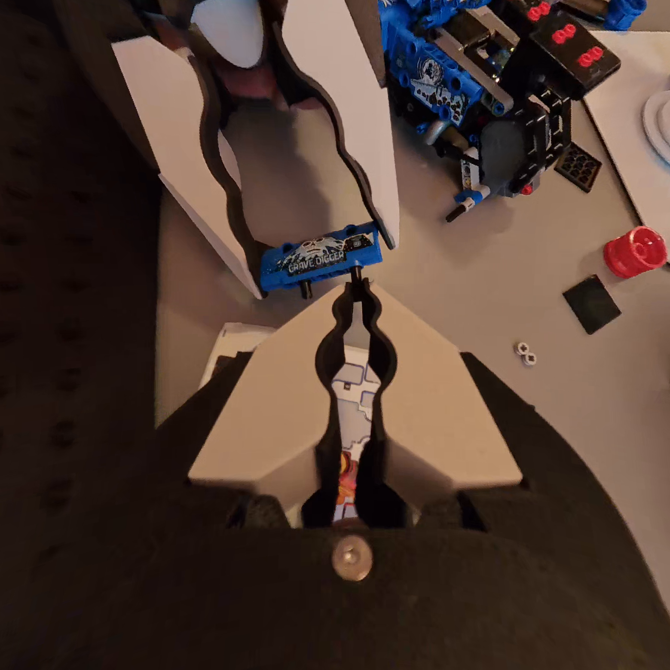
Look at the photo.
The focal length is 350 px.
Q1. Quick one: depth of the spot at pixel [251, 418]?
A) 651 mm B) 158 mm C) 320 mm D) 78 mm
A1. D

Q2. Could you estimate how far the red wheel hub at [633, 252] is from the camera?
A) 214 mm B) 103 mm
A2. A

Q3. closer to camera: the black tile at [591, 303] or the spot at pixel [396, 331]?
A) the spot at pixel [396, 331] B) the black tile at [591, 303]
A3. A

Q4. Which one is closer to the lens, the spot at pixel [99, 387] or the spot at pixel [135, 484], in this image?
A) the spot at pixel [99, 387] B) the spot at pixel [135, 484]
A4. B

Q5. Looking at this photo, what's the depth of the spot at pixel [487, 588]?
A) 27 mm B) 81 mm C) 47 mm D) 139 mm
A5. C

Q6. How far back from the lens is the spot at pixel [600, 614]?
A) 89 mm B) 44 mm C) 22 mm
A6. B

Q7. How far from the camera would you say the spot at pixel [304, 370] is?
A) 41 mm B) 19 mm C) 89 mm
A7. C

